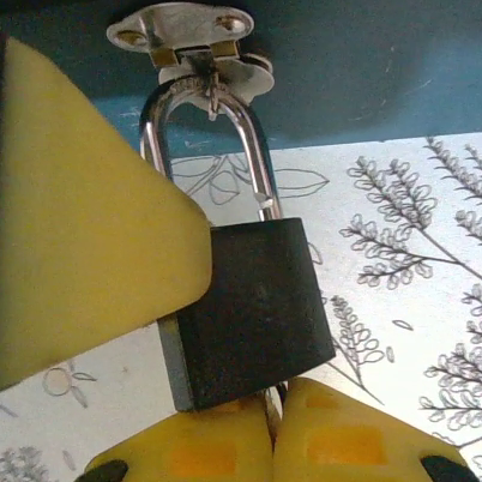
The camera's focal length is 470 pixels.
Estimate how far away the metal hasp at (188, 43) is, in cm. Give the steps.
True span ≈ 2.9 cm
Edges: (110, 26), (269, 61)
Span in pixels = √((269 - 110)² + (61 - 26)²) = 163 px
Depth = focal length × true span / span in pixels = 470 × 2.9 / 163 = 8.4 cm
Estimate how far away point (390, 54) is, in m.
0.09
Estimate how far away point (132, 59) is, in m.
0.09
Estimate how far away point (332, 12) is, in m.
0.07
